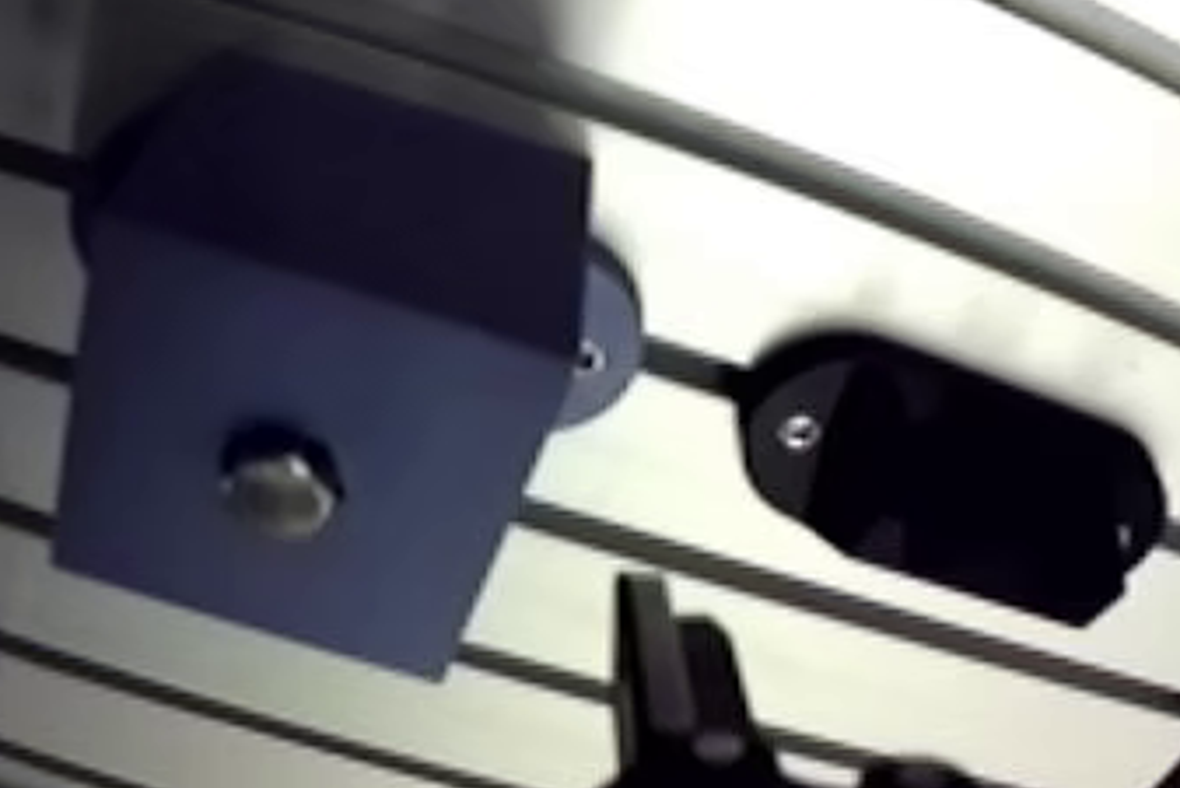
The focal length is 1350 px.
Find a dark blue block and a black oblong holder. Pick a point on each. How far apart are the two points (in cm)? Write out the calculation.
Dark blue block: pixel (334, 232), depth ≈ 20.3 cm
Black oblong holder: pixel (989, 492), depth ≈ 25.8 cm
Gap across the image ≈ 12.9 cm
Depth gap = 25.8 - 20.3 = 5.5 cm
Distance = sqrt(gap across the image^2 + depth gap^2) = sqrt(12.9^2 + 5.5^2) = 14.0 cm
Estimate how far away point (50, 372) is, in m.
0.295
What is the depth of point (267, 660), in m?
0.343
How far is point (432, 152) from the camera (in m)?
0.233
